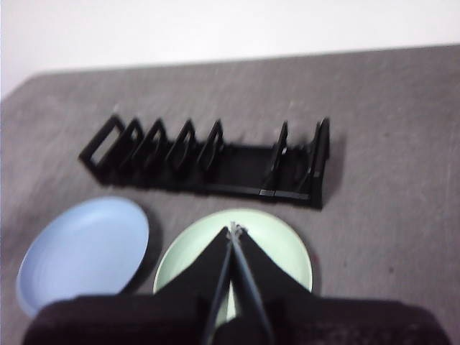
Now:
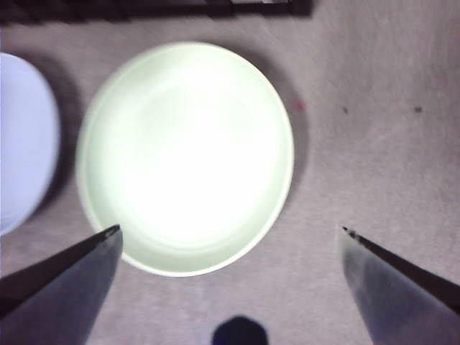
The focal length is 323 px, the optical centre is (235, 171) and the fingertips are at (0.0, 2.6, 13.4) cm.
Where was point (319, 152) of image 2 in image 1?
[329, 288]
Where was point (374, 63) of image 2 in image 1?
[361, 240]
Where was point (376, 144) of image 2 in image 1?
[366, 288]
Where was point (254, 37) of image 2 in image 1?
[287, 215]
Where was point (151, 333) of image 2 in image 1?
out of view
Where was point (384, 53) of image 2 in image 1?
[367, 235]
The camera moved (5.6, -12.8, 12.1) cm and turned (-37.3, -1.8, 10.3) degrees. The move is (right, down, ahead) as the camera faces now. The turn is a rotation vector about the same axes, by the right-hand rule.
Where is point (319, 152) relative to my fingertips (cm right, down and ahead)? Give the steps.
In image 1: (329, 288)
Lens distortion: small
Corrected for the turn = (329, 288) rotated by (37.3, 1.8, -10.3) degrees = (341, 51)
Parallax in y = 51 - 152 = -101 px
Pixels from centre = 51 - 171 = -120 px
Depth = (focal length × move down - pixels from centre × move ahead) / parallax = (323 × (-12.8) - (-120) × 12.1) / (-101) = (-4134.4 - (-1452)) / (-101) = -2682.4 / (-101) = 26.6 cm
Right of the camera = (x - centre x) × depth / focal length = (319 - 235) × 26.6 / 323 = 6.9 cm
Down from the camera = (y - centre y) × depth / focal length = (152 - 171) × 26.6 / 323 = -1.6 cm
From the fingertips = (right, down, depth) - fingertips = (6.9, -1.6, 26.6) - (0.0, 2.6, 13.4) = (6.9, -4.2, 13.2) cm
Between the fingers? no
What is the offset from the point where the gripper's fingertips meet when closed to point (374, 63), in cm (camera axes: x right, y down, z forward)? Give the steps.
In image 1: (361, 240)
Lens distortion: small
Corrected for the turn = (361, 240) rotated by (37.3, 1.8, -10.3) degrees = (378, -10)
Parallax in y = -10 - 63 = -73 px
Pixels from centre = -10 - 171 = -181 px
Depth = (focal length × move down - pixels from centre × move ahead) / parallax = (323 × (-12.8) - (-181) × 12.1) / (-73) = (-4134.4 - (-2190.1)) / (-73) = -1944.3 / (-73) = 26.6 cm
Right of the camera ≈ 11.3 cm
Down from the camera ≈ -8.8 cm
From the fingertips = (right, down, depth) - fingertips = (11.3, -8.8, 26.6) - (0.0, 2.6, 13.4) = (11.3, -11.4, 13.2) cm
Between the fingers? no
